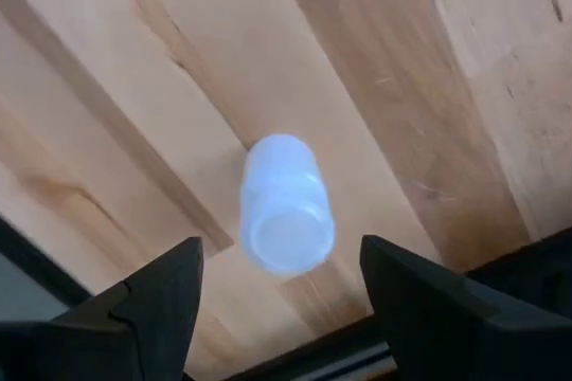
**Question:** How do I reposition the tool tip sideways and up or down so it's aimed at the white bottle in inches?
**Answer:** Left by 0.0 in; up by 0.6 in

